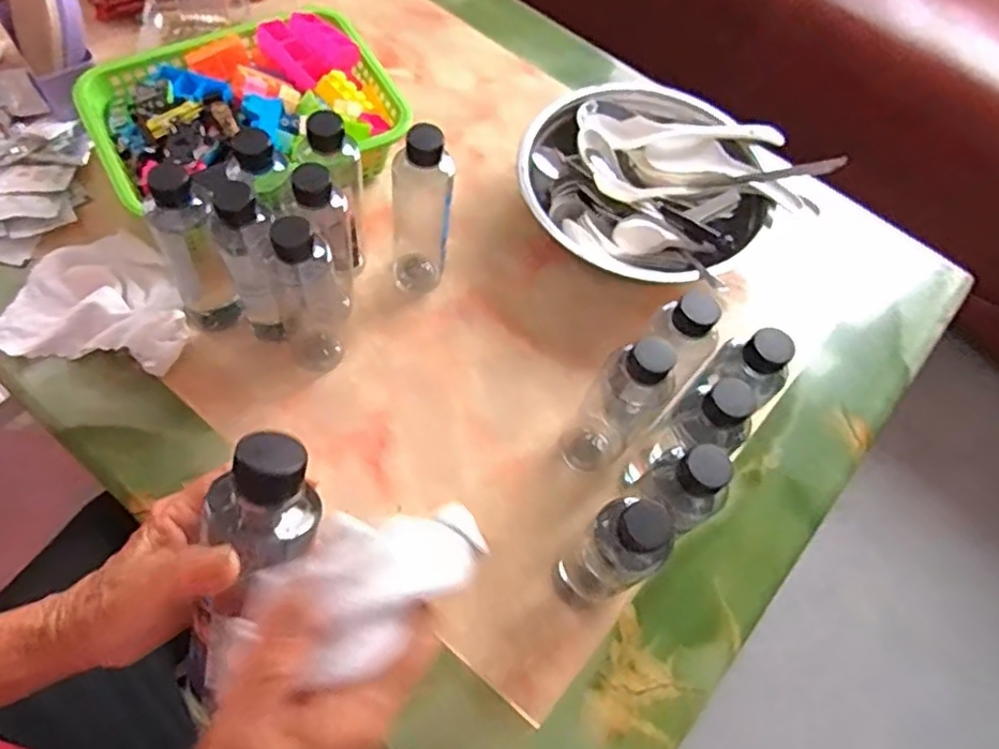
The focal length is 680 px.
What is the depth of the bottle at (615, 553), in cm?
49.7
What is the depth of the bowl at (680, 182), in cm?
71.8
